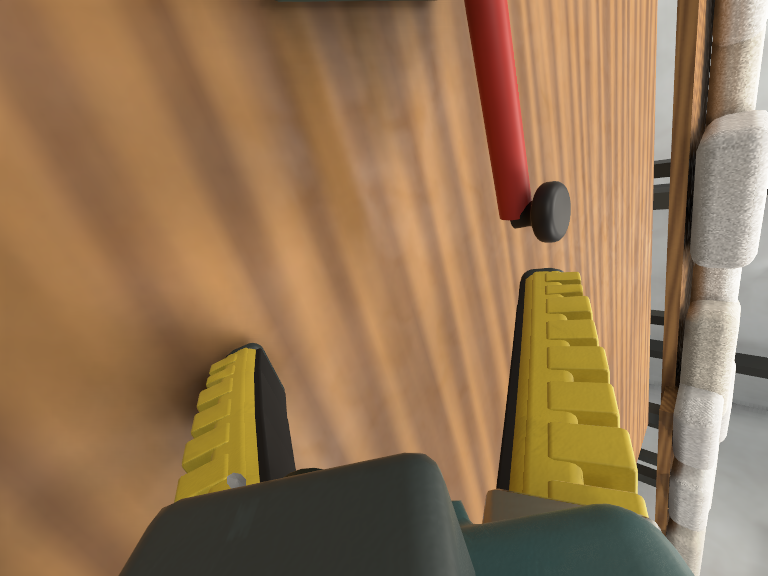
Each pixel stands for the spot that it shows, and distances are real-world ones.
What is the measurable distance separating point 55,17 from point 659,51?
4.342 metres

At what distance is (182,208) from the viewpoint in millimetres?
124

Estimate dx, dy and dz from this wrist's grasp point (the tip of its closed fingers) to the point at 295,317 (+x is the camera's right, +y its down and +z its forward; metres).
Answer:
(-0.045, -0.007, 0.020)

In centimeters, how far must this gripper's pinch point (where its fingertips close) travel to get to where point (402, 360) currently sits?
8.1

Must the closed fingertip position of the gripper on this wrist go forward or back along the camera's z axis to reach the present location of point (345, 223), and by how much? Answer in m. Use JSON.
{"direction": "forward", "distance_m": 0.035}

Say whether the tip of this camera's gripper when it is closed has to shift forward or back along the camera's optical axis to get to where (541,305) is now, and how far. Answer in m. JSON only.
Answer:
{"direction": "back", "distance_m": 0.036}

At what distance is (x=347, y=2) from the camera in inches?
6.49

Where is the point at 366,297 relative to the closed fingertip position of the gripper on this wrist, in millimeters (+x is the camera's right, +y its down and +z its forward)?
(-13, -15, 50)

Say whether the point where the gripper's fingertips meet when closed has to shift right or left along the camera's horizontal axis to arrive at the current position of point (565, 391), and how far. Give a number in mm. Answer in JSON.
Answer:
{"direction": "right", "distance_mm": 35}

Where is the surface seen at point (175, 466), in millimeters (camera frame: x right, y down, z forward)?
(-79, 67, 131)

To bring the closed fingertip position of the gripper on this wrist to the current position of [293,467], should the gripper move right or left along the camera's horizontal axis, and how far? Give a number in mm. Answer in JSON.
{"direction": "left", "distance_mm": 32}

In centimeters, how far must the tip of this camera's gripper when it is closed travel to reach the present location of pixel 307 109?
10.8

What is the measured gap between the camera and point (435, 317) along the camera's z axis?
0.237m

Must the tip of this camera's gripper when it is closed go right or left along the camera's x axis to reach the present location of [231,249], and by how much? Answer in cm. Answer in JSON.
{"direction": "left", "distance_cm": 6.4}

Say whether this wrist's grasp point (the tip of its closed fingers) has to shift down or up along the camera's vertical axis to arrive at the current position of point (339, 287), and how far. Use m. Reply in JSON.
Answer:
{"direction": "up", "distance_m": 0.021}

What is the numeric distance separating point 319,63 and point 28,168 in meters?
0.115

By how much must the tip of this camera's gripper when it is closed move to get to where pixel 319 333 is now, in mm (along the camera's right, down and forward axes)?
(-35, 2, 30)

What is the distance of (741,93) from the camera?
4.747ft

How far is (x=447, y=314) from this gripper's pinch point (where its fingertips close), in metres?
0.114

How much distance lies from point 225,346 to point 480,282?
0.197 metres
